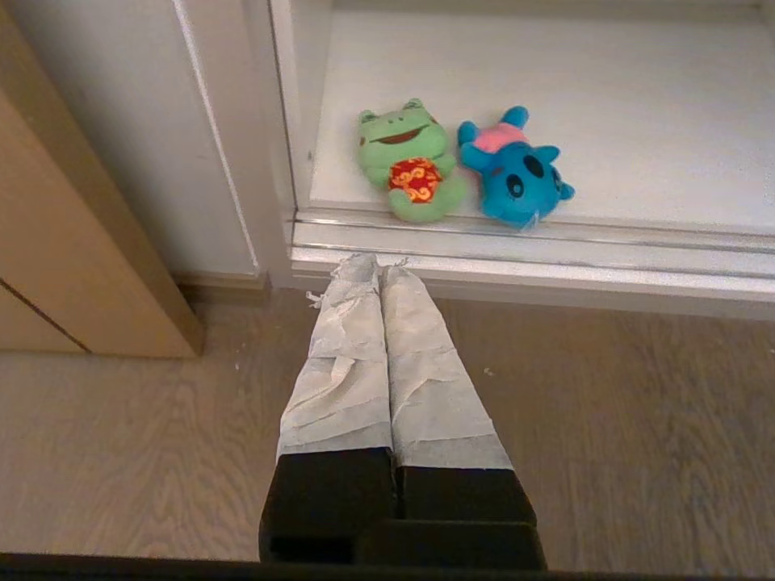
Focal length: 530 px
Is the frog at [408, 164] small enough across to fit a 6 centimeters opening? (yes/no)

no

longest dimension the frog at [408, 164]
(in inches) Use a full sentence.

The real-world length of the frog at [408, 164] comes to approximately 6.7 inches.

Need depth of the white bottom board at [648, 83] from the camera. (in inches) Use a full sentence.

The distance between the lens and the white bottom board at [648, 83] is 34.1 inches.

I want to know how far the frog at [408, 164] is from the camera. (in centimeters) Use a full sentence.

The depth of the frog at [408, 164] is 71.9 centimeters.

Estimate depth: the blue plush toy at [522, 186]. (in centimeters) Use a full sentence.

The z-distance from the camera to the blue plush toy at [522, 186] is 68.3 centimeters.

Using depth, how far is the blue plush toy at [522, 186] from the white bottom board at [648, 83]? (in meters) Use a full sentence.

Going straight from the blue plush toy at [522, 186] to the white bottom board at [648, 83] covers 0.397 meters.

